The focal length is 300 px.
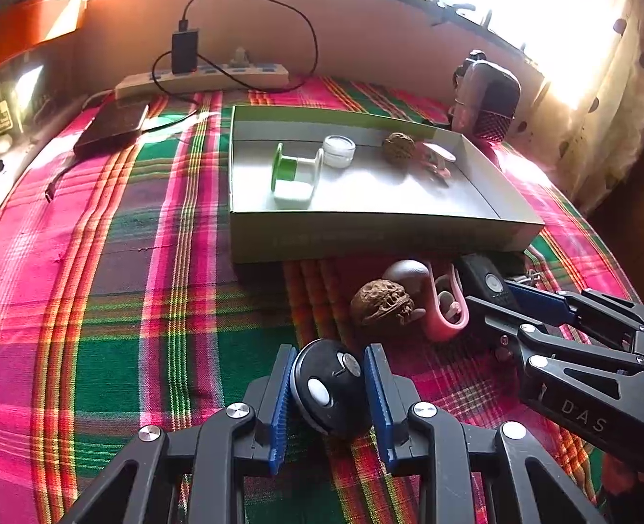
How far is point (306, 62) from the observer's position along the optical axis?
458 mm

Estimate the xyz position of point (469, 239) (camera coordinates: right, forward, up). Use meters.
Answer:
(0.099, 0.183, 0.016)

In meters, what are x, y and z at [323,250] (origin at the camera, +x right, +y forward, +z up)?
(0.001, 0.161, 0.006)

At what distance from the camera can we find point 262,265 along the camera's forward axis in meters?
0.158

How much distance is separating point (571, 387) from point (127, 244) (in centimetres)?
22.4

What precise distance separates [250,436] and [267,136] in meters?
0.238

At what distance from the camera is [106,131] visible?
0.216m

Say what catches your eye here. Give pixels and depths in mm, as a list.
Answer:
- brown walnut [381, 307]: 126 mm
- plaid cloth [114, 312]: 122 mm
- pink clip [446, 317]: 142 mm
- round black disc [326, 396]: 98 mm

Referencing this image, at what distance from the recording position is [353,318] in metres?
0.136

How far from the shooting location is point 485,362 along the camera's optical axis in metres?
0.141

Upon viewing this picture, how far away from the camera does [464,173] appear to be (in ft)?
0.941

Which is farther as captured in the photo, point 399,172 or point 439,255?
point 399,172

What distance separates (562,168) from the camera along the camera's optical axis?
0.596 m

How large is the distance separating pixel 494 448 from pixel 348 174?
21.4 cm

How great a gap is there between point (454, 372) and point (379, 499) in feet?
0.247

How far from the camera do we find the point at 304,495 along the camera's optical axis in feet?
0.288

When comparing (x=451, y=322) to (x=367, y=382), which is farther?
(x=451, y=322)

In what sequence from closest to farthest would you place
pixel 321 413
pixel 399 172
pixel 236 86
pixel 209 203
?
pixel 321 413
pixel 209 203
pixel 399 172
pixel 236 86
